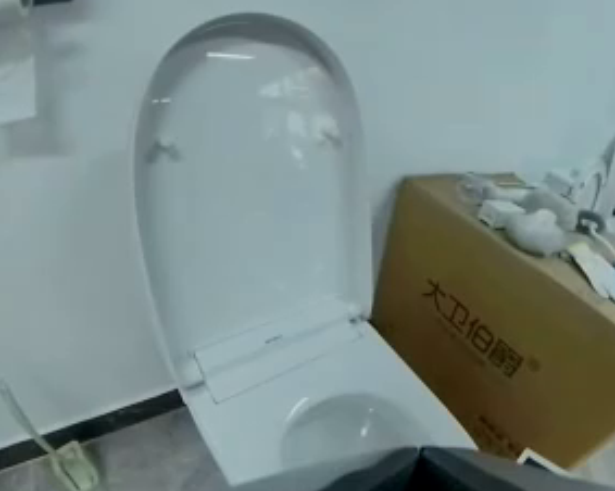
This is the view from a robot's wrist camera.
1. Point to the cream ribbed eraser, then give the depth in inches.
Not in the image.
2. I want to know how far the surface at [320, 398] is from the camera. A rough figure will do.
21 inches.
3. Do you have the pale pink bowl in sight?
No.
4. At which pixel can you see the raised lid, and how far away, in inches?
[250, 172], 20 inches
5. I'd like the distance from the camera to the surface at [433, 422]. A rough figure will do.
19 inches.
